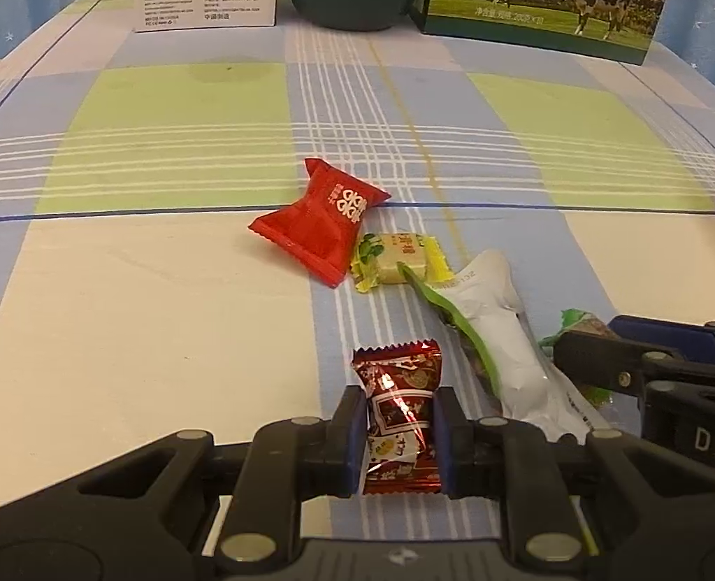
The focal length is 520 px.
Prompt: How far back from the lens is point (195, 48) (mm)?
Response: 384 mm

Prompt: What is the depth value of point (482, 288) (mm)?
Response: 216 mm

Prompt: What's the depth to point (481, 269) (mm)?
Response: 229 mm

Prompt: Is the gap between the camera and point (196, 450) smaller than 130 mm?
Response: Yes

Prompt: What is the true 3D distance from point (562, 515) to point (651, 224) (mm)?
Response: 281 mm

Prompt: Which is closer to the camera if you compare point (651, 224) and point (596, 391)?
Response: Point (596, 391)

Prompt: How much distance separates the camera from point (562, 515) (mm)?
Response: 66 mm

